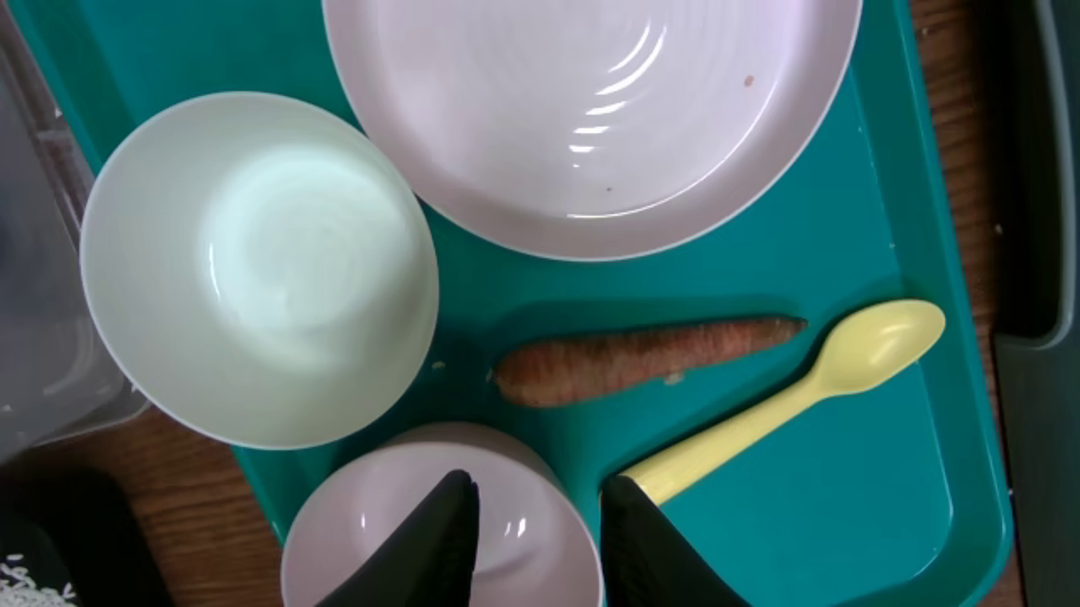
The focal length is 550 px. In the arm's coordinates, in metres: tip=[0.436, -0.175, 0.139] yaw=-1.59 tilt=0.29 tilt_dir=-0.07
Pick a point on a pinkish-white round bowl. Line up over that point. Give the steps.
Pinkish-white round bowl: pixel (537, 562)
Where the gripper would land: (535, 339)
Gap right in the picture ~ 0.002 m
Gap up in the picture ~ -0.104 m
Picture right, in the arm's axes = (cos(yaw), sin(yaw)) = (cos(-1.59), sin(-1.59)) = (-0.019, -1.000)
Picture up, in the arm's axes = (-sin(yaw), cos(yaw)) = (1.000, -0.019)
Move = gap right * picture right + gap up * picture up = 0.002 * (-0.019, -1.000) + (-0.104) * (1.000, -0.019) = (-0.104, 0.000) m
Target = tip + move = (0.436, -0.175) + (-0.104, 0.000) = (0.332, -0.175) m
Length of the move = sqrt((-0.104)**2 + 0.000**2) = 0.104 m
Lined up before moving (within 0.02 m)? 0.104 >= 0.02, so no
